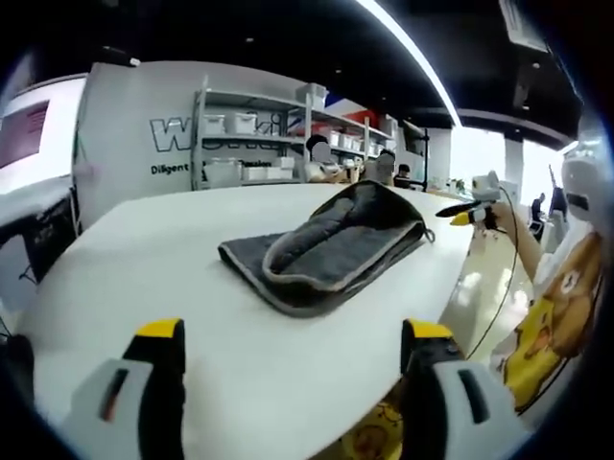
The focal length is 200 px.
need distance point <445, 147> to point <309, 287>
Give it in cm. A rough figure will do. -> about 653 cm
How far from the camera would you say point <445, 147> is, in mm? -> about 4437 mm
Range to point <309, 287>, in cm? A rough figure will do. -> about 17 cm
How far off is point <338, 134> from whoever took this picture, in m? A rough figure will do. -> about 3.15 m
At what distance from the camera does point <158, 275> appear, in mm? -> about 211 mm
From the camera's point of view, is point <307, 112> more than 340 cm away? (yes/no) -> no
